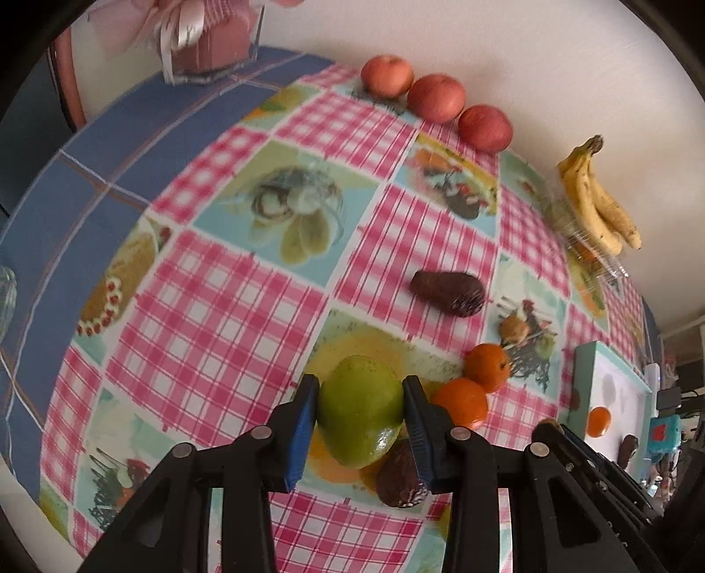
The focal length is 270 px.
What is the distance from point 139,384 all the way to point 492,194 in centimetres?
37.8

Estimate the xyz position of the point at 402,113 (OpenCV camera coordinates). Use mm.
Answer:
(59, -256, 280)

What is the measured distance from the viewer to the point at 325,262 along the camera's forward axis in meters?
0.189

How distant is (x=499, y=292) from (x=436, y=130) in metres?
0.234

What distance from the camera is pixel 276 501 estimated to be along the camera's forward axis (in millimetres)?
131

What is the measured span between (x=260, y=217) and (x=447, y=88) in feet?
0.951

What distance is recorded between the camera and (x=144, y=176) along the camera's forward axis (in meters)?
0.169

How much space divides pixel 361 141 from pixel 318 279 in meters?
0.162

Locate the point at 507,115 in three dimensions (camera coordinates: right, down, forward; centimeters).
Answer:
(23.9, -30.9, 29.7)

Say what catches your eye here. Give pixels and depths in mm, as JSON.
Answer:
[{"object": "green mango", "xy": [359, 410], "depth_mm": 95}]

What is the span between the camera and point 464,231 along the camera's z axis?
0.233m

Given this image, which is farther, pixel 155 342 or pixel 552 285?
pixel 552 285

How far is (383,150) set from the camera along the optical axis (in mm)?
238

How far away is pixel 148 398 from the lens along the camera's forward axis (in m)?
0.128

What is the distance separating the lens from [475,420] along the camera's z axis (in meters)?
0.151

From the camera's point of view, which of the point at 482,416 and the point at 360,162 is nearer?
the point at 482,416

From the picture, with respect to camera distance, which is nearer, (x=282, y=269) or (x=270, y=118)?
(x=282, y=269)

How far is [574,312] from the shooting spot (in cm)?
24.9
